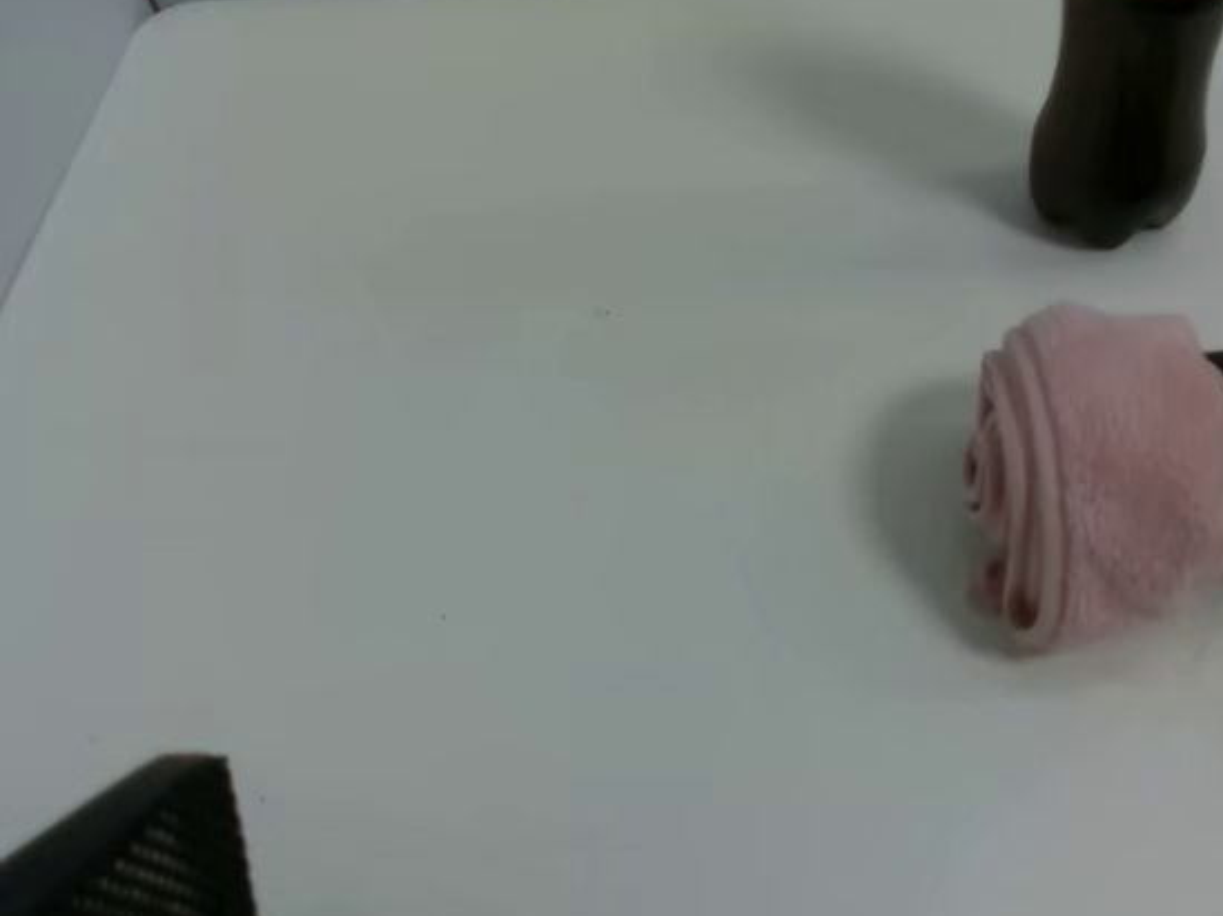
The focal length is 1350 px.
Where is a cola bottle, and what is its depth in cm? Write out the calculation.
Pixel: (1126, 94)
Edges: (1054, 78), (1205, 103)
Apparent size = sqrt((1205 - 1054)^2 + (103 - 78)^2) = 153 px
Real size: about 5.1 cm
Depth = focal length * real size / apparent size = 1350 * 5.1 / 153 = 45.0 cm
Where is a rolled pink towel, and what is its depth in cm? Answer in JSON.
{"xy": [1114, 473], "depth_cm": 36.1}
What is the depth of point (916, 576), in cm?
42.5
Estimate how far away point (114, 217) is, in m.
0.546
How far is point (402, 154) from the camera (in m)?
0.559
